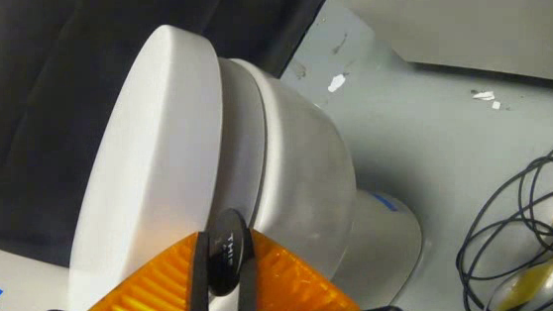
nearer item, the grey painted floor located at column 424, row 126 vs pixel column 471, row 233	pixel column 471, row 233
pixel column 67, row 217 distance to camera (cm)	89.5
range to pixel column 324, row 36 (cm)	79.1
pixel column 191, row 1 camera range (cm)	79.8
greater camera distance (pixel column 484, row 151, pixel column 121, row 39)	pixel column 121, row 39
